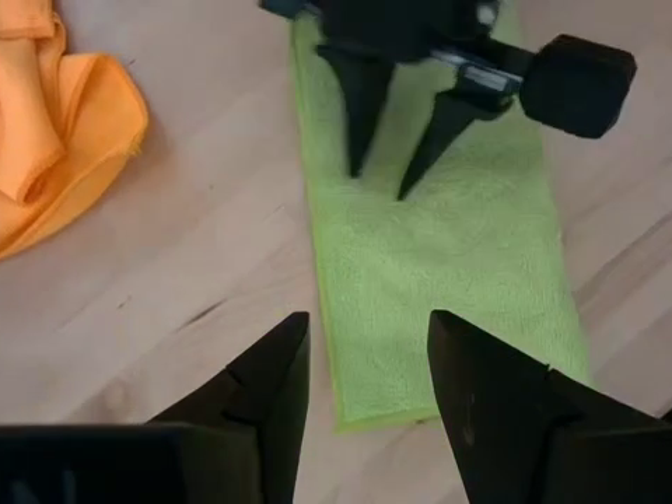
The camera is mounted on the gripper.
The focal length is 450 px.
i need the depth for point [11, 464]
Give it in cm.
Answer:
3.5 centimeters
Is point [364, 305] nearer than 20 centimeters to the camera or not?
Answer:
no
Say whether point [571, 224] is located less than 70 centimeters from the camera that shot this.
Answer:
yes
